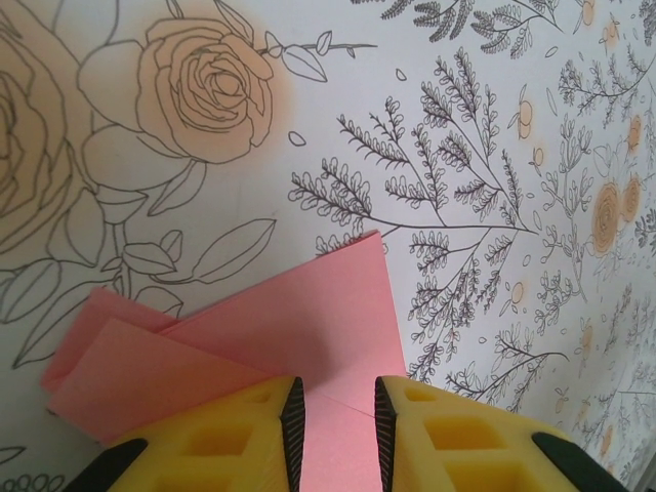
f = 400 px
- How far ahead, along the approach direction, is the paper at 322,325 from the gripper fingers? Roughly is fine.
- 1 cm from the fingertips.
